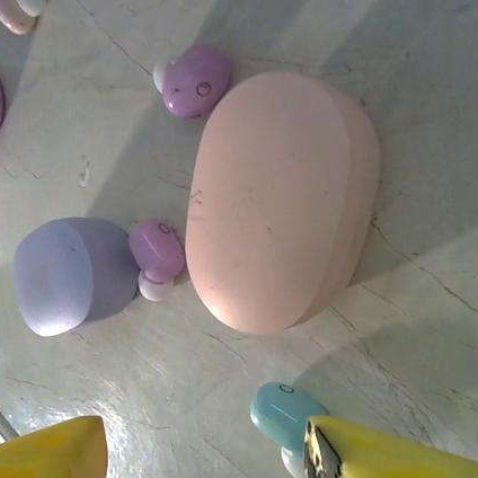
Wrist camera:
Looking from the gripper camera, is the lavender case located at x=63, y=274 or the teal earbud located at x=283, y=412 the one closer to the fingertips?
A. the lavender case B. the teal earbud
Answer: B.
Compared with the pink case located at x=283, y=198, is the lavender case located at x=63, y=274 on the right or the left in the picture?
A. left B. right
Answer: A.
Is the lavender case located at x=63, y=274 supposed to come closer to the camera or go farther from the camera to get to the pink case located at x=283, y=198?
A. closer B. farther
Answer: A.
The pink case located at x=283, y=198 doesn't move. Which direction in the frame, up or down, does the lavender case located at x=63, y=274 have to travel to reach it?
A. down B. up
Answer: B.
